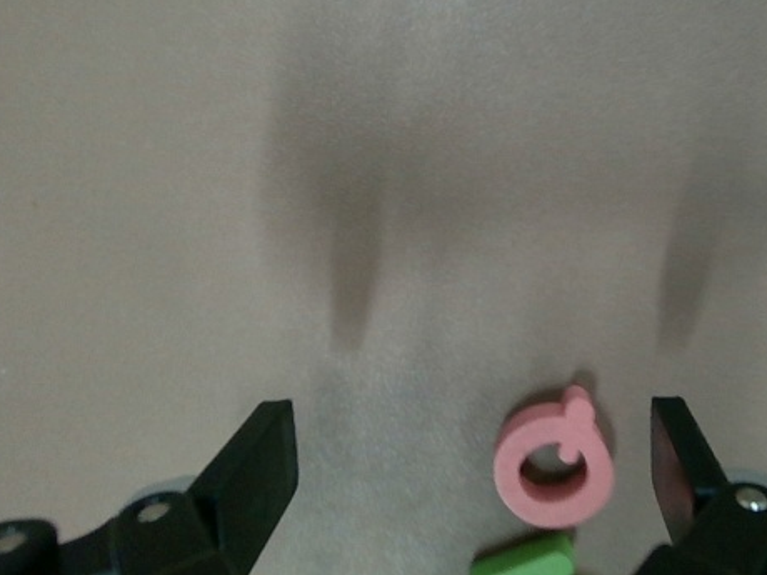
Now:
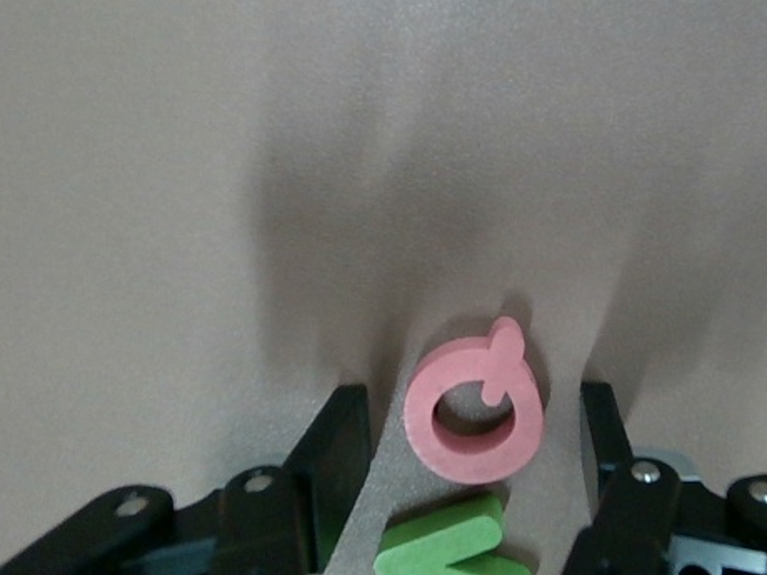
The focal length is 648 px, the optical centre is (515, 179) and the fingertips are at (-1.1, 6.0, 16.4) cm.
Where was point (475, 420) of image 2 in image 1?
[552, 472]
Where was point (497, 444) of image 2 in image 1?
[574, 493]
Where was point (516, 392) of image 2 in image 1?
[588, 450]
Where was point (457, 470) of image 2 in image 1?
[541, 517]
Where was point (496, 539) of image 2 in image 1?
[568, 572]
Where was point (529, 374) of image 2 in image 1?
[599, 435]
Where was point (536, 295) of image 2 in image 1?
[599, 363]
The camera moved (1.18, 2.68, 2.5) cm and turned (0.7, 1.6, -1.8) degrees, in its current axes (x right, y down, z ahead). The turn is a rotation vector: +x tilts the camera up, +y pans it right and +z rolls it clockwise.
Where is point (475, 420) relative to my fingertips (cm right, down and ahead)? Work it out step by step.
Match in image 1: (552, 472)
Lens distortion: small
Corrected for the turn = (552, 472) rotated by (-0.7, -1.6, 1.8) degrees = (525, 482)
Shift in y = 482 - 420 = 62 px
Pixels from centre = 482 - 179 = 303 px
Depth = (focal length * move down - pixels from centre * move ahead) / shift = (648 * 2.68 - 303 * 2.5) / 62 = (1736.64 - 757.5) / 62 = 979.14 / 62 = 15.8 cm
Right of the camera = (x - centre x) * depth / focal length = (475 - 515) * 15.8 / 648 = -1.0 cm
Down from the camera = (y - centre y) * depth / focal length = (420 - 179) * 15.8 / 648 = 5.9 cm
Offset = (right, down, depth) - fingertips = (-1.0, 5.9, 15.8) - (-1.1, 6.0, 16.4) = (0.1, -0.1, -0.6) cm
If I closed now, would that point be between the fingertips? yes
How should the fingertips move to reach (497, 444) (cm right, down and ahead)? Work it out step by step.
Match in image 1: (574, 493)
Lens distortion: small
Corrected for the turn = (574, 493) rotated by (-0.7, -1.6, 1.8) degrees = (546, 504)
Shift in y = 504 - 444 = 60 px
Pixels from centre = 504 - 179 = 325 px
Depth = (focal length * move down - pixels from centre * move ahead) / shift = (648 * 2.68 - 325 * 2.5) / 60 = (1736.64 - 812.5) / 60 = 924.14 / 60 = 15.4 cm
Right of the camera = (x - centre x) * depth / focal length = (497 - 515) * 15.4 / 648 = -0.4 cm
Down from the camera = (y - centre y) * depth / focal length = (444 - 179) * 15.4 / 648 = 6.3 cm
Offset = (right, down, depth) - fingertips = (-0.4, 6.3, 15.4) - (-1.1, 6.0, 16.4) = (0.7, 0.3, -1.0) cm
If I closed now, would that point be between the fingertips? yes
